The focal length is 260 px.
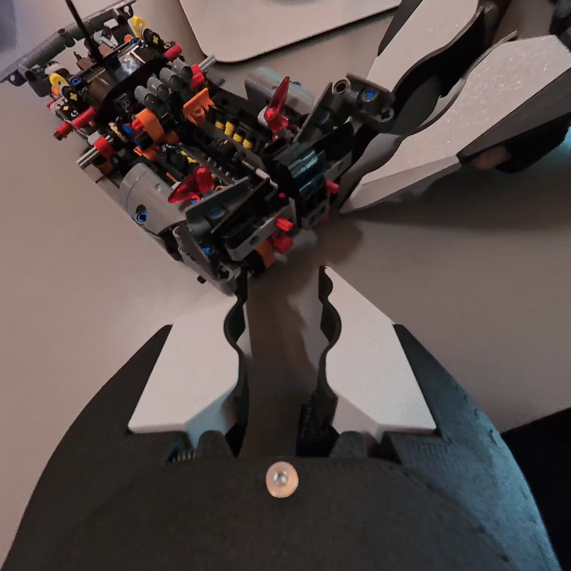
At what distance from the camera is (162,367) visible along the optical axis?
75mm

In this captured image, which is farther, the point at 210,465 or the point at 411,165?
the point at 411,165

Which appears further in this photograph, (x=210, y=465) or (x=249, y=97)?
(x=249, y=97)

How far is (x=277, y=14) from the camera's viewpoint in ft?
0.78

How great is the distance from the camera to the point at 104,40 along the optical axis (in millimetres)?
190

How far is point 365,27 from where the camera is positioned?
0.747 ft

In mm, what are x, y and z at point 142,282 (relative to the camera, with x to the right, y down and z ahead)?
(-89, -2, 164)

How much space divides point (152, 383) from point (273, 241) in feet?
0.28

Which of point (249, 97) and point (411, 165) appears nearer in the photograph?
point (411, 165)

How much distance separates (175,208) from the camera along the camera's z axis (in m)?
0.12

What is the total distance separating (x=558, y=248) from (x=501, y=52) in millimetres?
110

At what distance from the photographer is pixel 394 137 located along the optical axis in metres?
0.19

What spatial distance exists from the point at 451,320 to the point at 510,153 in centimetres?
8.4

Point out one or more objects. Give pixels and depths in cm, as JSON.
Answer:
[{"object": "half-built lego model", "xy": [187, 159], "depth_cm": 14.1}, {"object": "pale table", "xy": [445, 289], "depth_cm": 14.9}]

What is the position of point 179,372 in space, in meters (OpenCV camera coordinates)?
(-0.030, 0.025, 0.074)

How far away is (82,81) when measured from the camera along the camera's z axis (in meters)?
0.17

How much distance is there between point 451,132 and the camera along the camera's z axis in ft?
0.39

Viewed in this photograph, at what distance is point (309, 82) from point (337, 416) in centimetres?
23.9
